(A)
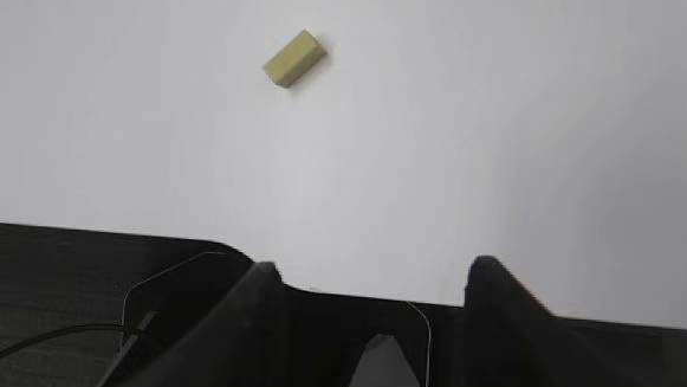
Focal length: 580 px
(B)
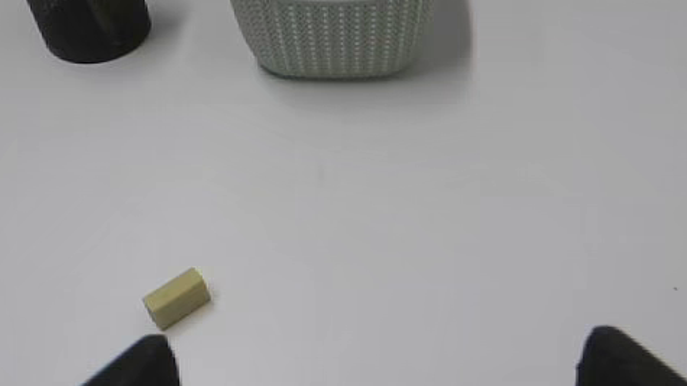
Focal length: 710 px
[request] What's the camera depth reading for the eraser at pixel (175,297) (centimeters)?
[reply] 36.4 centimeters.
